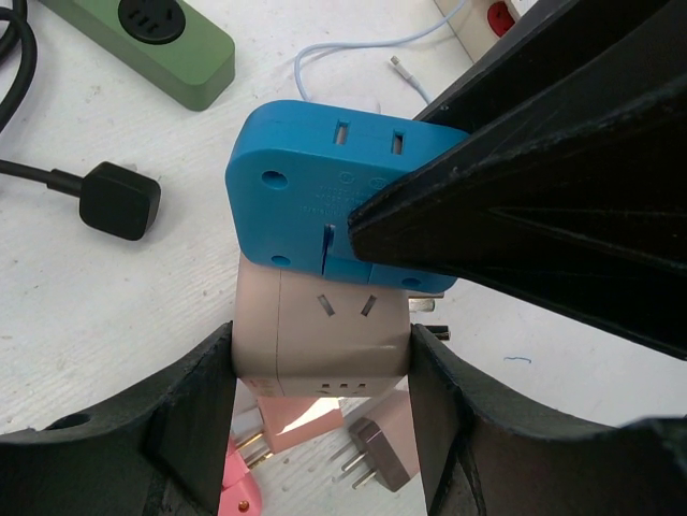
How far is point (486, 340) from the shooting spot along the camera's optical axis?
30.5 centimetres

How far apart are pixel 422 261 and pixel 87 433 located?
0.242ft

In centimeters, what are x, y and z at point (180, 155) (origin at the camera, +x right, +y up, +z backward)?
(-10.8, 6.7, -26.5)

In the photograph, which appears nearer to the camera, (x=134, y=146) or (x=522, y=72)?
(x=522, y=72)

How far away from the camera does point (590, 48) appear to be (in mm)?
78

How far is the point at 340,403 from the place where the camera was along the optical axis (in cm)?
26.2

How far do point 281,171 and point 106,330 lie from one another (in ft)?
0.64

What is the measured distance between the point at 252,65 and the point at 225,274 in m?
0.15

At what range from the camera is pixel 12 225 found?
22.9 centimetres

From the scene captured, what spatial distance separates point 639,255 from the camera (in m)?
0.07

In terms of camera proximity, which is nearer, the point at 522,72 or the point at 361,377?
the point at 522,72

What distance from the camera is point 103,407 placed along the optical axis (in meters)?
0.08

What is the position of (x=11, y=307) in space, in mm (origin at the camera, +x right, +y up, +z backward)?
(-182, -25, -221)

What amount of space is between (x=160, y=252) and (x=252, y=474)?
0.463 ft

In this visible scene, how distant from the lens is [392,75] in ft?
1.07

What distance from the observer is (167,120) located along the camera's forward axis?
0.874 feet

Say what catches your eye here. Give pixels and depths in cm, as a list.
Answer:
- beige socket cube (323,328): 12.9 cm
- blue plug (312,173): 9.3 cm

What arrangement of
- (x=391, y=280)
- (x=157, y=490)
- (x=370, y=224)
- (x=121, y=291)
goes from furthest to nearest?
(x=121, y=291), (x=391, y=280), (x=370, y=224), (x=157, y=490)
